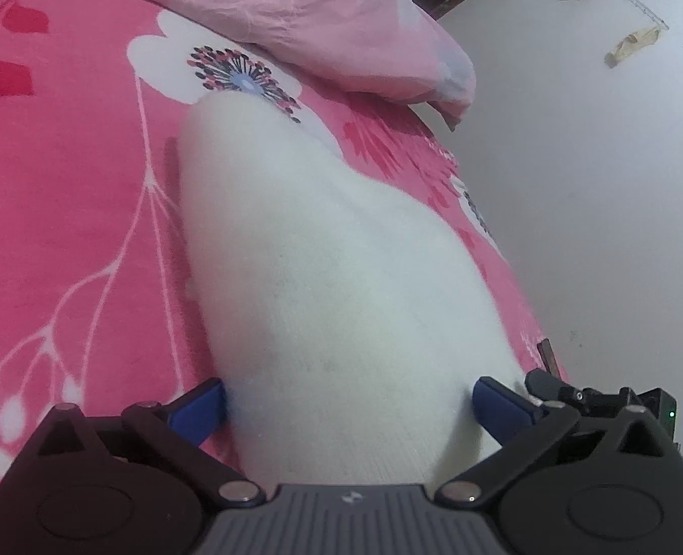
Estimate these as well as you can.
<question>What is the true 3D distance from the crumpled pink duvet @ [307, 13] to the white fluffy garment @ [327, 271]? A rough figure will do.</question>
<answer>around 41 centimetres</answer>
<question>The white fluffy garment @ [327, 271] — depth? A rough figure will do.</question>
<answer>around 15 centimetres</answer>
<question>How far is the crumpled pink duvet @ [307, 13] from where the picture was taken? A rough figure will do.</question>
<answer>around 39 centimetres</answer>
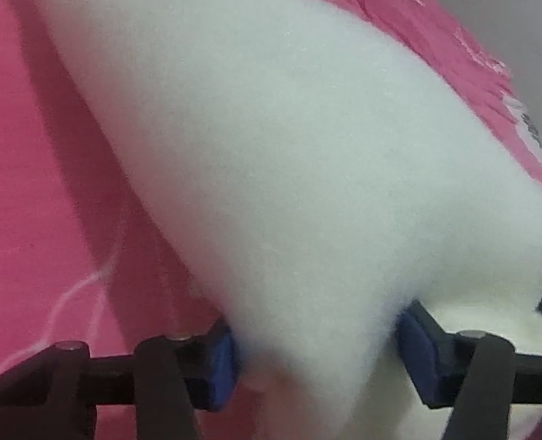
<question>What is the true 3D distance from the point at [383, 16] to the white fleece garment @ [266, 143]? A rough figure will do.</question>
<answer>around 51 centimetres</answer>
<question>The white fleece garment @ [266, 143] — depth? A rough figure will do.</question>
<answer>around 15 centimetres</answer>
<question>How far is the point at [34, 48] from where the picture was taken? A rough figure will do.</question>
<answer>around 25 centimetres</answer>
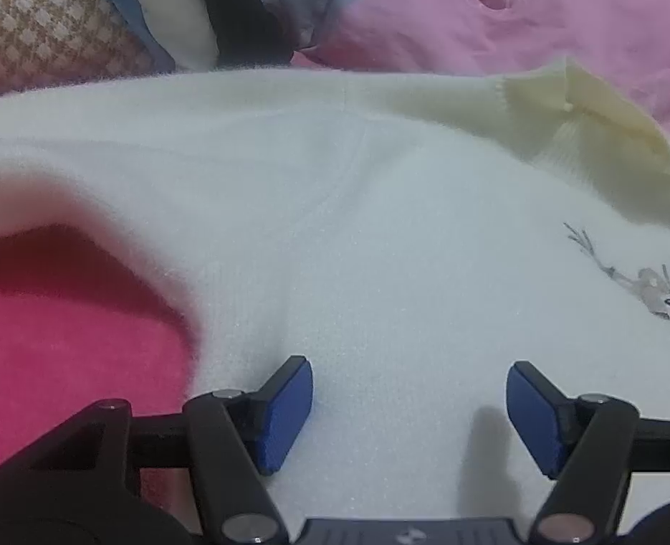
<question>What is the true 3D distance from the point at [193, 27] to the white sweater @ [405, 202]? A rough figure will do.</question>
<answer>around 15 centimetres</answer>
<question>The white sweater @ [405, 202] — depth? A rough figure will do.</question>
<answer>around 25 centimetres</answer>
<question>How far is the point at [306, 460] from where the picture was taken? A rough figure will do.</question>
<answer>around 14 centimetres</answer>
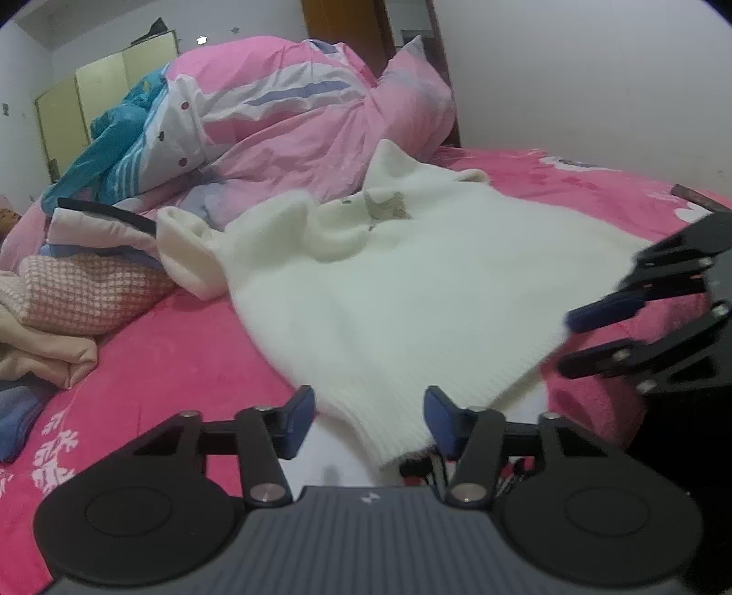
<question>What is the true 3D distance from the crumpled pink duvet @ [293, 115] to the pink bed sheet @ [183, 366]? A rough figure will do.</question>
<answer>around 64 centimetres</answer>
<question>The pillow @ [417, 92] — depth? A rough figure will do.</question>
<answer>around 67 centimetres</answer>
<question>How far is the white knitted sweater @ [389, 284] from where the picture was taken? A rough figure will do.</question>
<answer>around 33 centimetres</answer>
